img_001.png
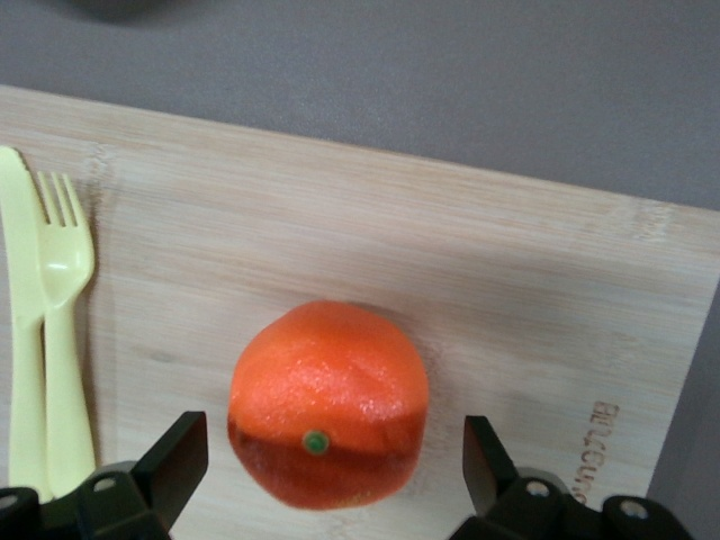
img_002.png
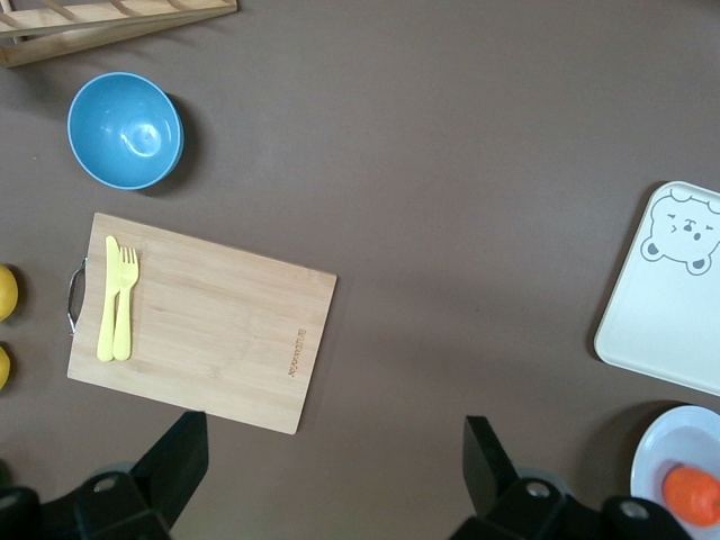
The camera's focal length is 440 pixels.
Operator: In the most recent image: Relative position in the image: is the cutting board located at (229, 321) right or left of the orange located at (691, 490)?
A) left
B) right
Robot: A
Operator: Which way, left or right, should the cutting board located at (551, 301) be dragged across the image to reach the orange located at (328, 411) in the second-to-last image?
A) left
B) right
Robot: A
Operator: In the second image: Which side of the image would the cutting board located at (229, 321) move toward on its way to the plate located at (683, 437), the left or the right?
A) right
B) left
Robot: A
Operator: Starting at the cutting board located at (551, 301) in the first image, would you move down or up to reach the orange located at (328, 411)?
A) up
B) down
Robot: B
